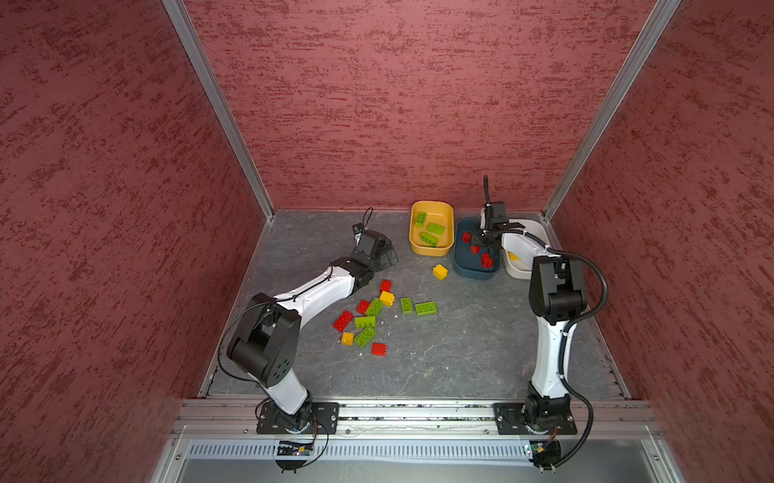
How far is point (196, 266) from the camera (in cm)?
81.9
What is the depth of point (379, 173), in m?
1.12
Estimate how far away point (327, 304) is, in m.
0.58
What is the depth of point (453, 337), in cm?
89.9
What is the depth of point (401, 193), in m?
1.20
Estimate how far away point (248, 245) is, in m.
1.11
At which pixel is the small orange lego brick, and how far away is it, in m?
(347, 339), 0.883 m
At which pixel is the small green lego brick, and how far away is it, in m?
(406, 304), 0.947 m
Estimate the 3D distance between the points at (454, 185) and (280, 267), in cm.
73.2
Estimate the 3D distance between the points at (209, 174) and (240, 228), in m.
0.24
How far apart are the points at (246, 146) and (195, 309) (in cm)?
57.2
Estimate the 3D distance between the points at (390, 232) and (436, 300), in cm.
34.3
